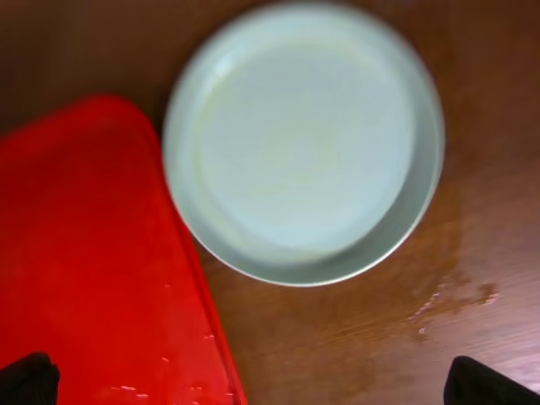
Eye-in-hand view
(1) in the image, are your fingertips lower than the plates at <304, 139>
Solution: yes
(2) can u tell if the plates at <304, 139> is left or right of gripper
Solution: right
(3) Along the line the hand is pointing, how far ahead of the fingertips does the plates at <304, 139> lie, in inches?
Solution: ~9.0in
